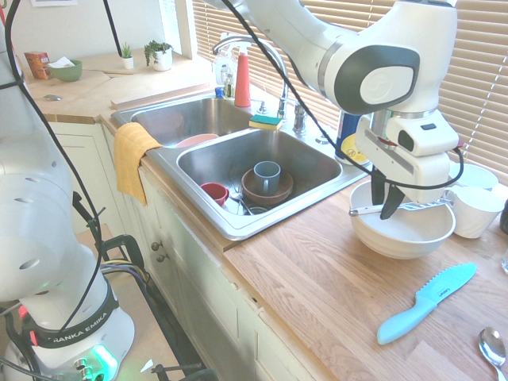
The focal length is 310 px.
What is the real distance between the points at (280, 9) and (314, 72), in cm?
9.1
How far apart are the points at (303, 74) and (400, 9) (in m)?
0.143
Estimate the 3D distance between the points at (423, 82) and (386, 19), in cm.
9.2
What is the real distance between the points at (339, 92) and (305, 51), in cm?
10.7
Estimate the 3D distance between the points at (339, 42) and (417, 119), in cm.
15.3
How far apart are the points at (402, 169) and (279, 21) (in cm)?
27.8
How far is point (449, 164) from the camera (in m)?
0.423
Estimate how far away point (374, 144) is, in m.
0.537
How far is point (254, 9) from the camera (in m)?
0.389
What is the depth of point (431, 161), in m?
0.419
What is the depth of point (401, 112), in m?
0.431
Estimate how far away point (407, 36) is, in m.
0.368
